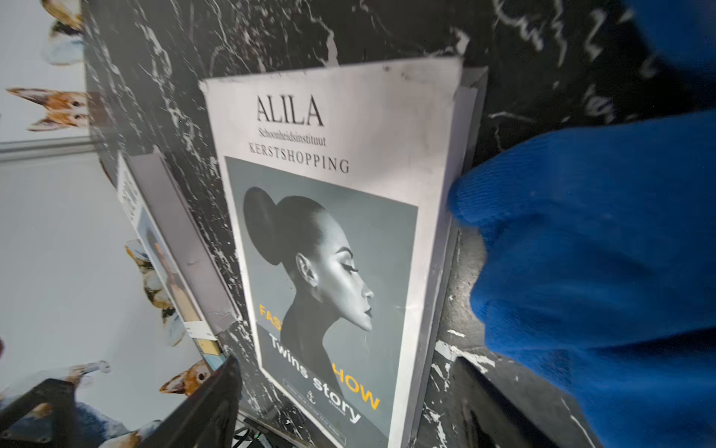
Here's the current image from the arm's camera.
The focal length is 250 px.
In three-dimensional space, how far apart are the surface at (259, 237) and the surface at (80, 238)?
roughly 70.6 cm
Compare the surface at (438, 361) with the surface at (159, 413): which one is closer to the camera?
The closer one is the surface at (438, 361).
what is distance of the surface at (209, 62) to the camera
Its depth is about 22.2 cm.
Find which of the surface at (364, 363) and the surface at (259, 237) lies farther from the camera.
The surface at (259, 237), it's more distant.
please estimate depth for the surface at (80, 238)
Estimated at 59.8 cm.
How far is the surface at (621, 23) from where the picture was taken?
It's roughly 8.1 cm from the lens.
